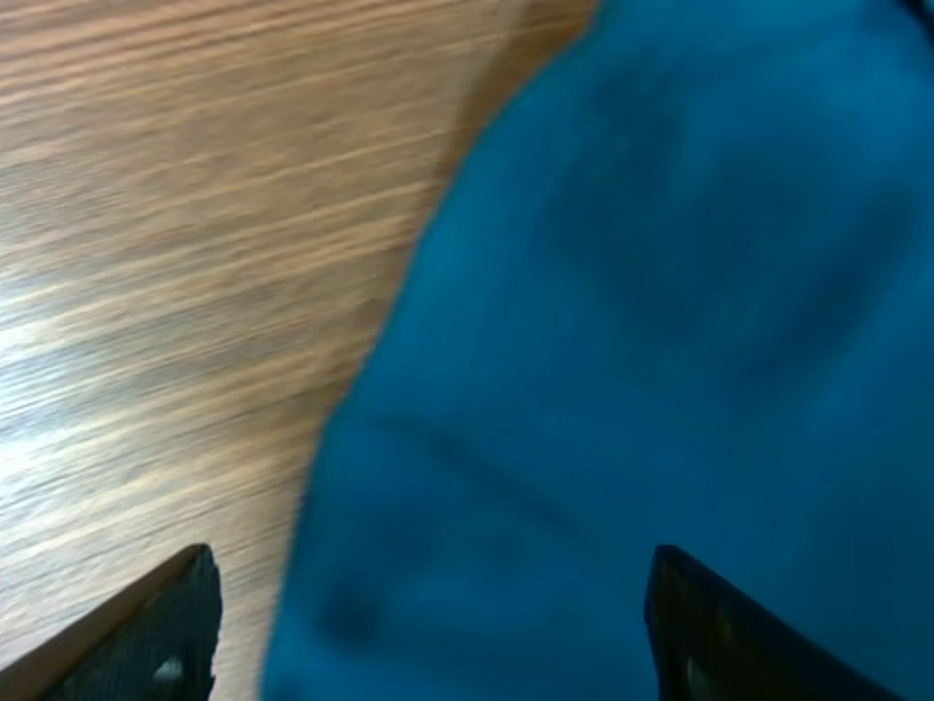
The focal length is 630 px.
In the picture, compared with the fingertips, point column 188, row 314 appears higher.
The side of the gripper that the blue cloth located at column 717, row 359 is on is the right.
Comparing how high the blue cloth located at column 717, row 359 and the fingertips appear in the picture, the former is higher.
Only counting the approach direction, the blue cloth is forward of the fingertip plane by 6cm.
